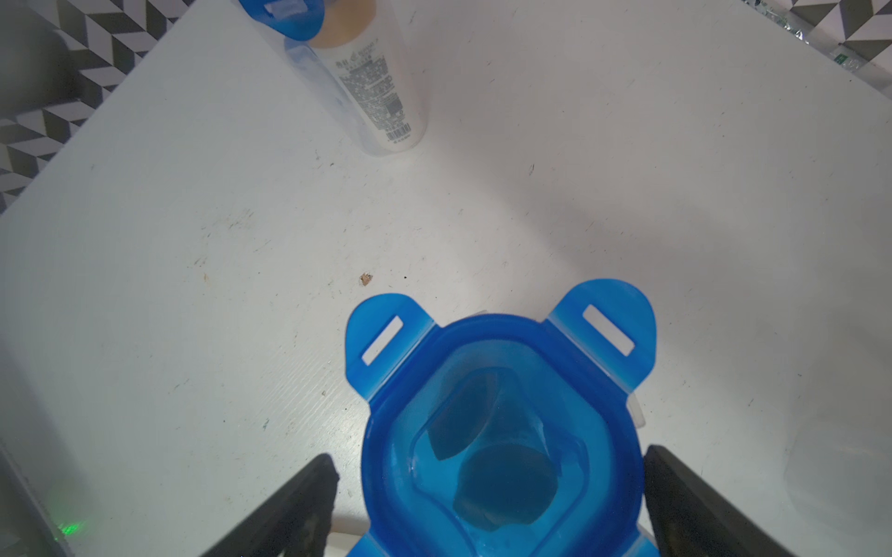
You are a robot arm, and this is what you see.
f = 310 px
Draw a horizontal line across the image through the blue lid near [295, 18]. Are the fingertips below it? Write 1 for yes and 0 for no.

1

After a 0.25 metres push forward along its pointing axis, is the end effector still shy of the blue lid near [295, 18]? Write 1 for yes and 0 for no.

0

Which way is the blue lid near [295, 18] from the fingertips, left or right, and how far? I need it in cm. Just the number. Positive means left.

+8.4

